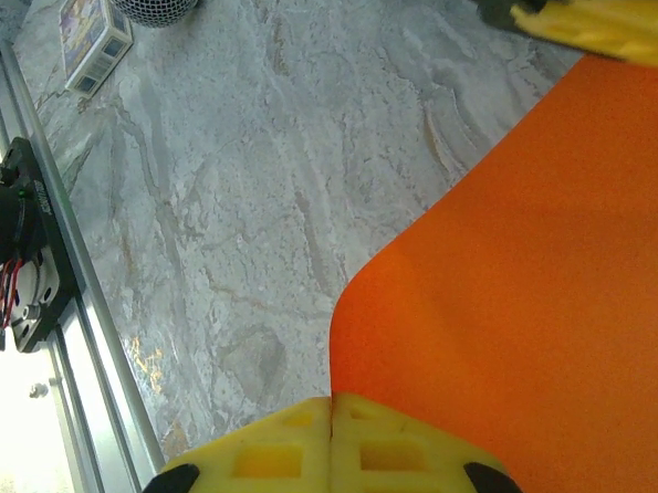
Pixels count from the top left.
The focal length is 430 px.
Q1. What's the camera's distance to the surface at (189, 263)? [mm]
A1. 213mm

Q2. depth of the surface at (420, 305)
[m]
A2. 0.133m

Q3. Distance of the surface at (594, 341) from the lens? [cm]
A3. 10.5cm

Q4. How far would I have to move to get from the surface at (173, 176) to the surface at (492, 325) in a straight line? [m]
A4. 0.186m

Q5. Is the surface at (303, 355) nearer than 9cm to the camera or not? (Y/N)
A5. N

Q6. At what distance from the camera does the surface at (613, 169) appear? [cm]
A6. 10.8cm

